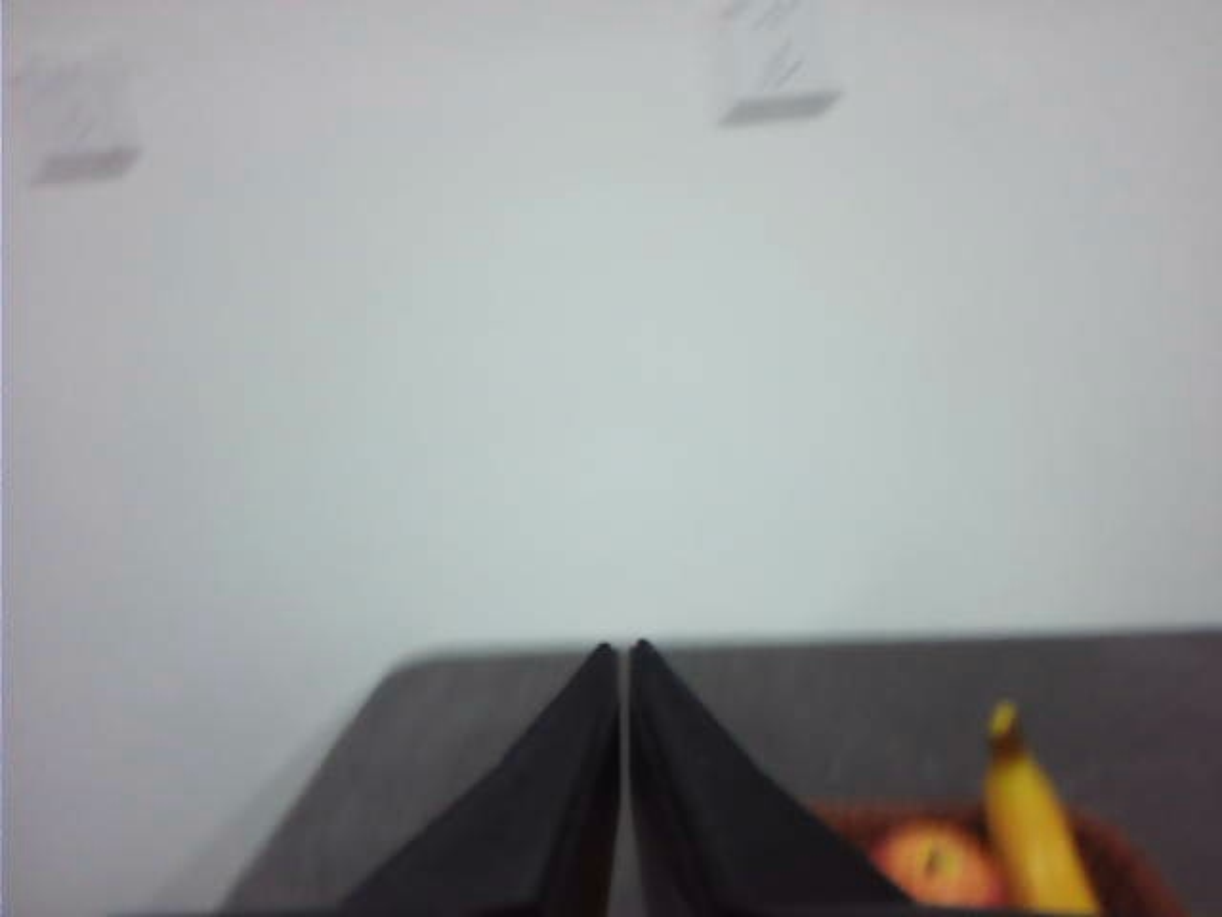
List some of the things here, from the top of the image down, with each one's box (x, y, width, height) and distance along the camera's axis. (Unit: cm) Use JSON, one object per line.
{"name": "yellow banana", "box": [983, 701, 117, 214], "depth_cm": 40.9}
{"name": "brown bowl", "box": [811, 800, 377, 117], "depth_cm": 40.6}
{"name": "red apple", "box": [871, 820, 135, 87], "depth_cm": 39.1}

